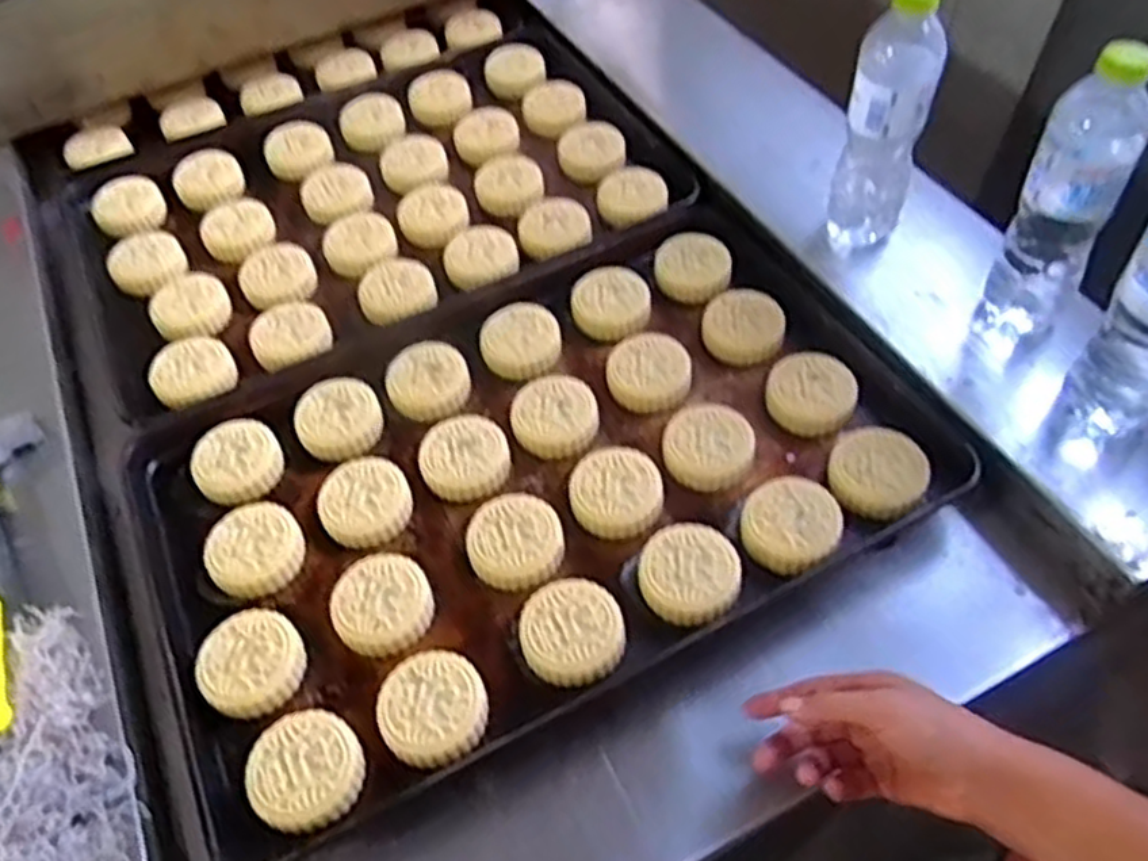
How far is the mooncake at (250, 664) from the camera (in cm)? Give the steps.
Edge pixels: (194, 664), (307, 664)
Physical size ≈ 8.0 cm
Size in the image = 307 − 194 = 113 px
Focal length ≈ 890 px
Depth = focal length × physical size ÷ size in the image = 890 × 8.0 ÷ 113 = 63.0 cm
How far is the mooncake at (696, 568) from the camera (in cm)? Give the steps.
Edge pixels: (636, 574), (742, 574)
Physical size ≈ 7.7 cm
Size in the image = 742 − 636 = 106 px
Depth = focal length × physical size ÷ size in the image = 890 × 7.7 ÷ 106 = 64.7 cm
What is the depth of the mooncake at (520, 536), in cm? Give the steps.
Edge pixels: (465, 542), (564, 542)
Physical size ≈ 7.6 cm
Size in the image = 564 − 465 = 99 px
Depth = focal length × physical size ÷ size in the image = 890 × 7.6 ÷ 99 = 68.3 cm
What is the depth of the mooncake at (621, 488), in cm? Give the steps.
Edge pixels: (567, 494), (664, 494)
Physical size ≈ 7.6 cm
Size in the image = 664 − 567 = 97 px
Depth = focal length × physical size ÷ size in the image = 890 × 7.6 ÷ 97 = 69.7 cm
